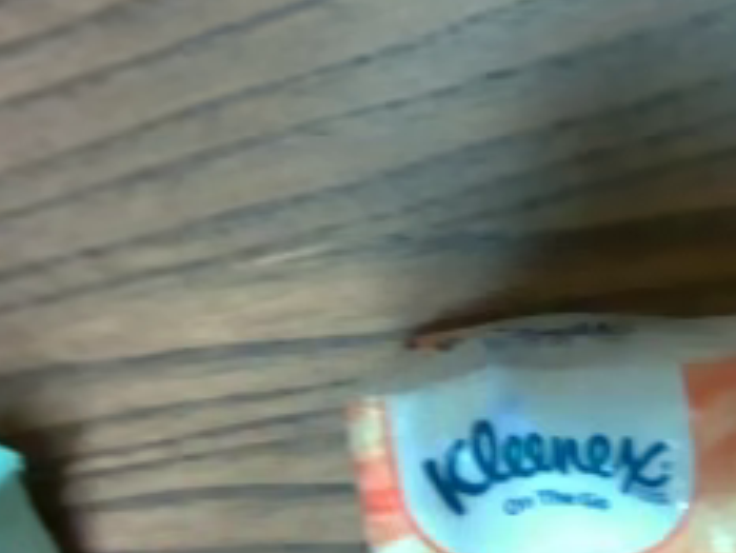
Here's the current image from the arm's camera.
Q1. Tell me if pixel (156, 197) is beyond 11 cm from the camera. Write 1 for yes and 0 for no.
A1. 1

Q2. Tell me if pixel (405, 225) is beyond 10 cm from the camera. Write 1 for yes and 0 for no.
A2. 1

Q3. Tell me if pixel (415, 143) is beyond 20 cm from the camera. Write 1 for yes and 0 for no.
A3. 0

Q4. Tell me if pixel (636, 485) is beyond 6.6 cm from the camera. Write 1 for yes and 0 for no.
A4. 1

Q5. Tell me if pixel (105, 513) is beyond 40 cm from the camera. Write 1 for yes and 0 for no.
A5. 0

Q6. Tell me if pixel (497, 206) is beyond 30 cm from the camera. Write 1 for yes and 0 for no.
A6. 0

